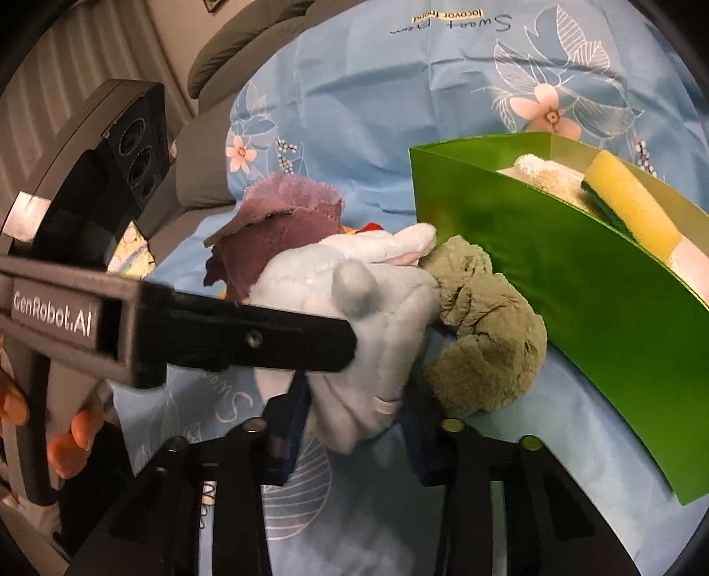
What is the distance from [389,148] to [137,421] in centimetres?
44.8

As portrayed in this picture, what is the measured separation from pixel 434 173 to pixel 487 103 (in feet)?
0.577

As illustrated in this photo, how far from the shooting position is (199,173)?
66.2 centimetres

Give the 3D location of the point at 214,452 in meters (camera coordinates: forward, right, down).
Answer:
(0.068, -0.043, 0.047)

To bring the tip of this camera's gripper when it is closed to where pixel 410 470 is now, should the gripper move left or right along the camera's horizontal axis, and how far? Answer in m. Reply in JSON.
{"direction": "right", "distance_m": 0.026}

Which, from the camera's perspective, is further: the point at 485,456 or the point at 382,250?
the point at 382,250

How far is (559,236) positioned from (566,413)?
3.40 inches

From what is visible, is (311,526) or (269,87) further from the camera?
(269,87)

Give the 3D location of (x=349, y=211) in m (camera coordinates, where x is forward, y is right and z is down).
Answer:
(0.350, -0.004, -0.121)

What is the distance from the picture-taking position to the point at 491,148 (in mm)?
177

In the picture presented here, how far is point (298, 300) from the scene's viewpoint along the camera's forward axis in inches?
4.32

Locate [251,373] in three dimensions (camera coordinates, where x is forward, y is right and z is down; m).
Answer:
(0.189, -0.076, 0.053)

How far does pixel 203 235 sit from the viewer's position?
0.493 meters

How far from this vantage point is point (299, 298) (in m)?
0.110

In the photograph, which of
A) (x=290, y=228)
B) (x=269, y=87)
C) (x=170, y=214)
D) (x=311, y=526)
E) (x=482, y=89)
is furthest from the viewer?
(x=170, y=214)

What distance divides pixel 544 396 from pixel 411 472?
7.8cm

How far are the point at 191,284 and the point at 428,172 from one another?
0.357m

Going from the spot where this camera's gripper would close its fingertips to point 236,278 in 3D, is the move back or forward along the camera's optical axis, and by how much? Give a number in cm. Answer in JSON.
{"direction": "forward", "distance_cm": 4.1}

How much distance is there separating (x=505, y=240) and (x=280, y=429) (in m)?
0.131

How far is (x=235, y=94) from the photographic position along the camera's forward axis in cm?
56.0

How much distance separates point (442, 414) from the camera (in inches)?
3.37

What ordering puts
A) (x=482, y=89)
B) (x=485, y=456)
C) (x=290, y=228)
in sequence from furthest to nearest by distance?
(x=482, y=89) > (x=290, y=228) > (x=485, y=456)

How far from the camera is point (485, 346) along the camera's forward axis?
107mm

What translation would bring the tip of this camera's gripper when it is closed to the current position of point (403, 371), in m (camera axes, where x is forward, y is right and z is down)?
(-0.027, 0.019, -0.010)

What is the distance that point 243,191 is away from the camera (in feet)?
1.807

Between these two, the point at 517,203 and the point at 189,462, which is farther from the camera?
the point at 517,203

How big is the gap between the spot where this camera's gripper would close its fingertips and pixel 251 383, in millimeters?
93
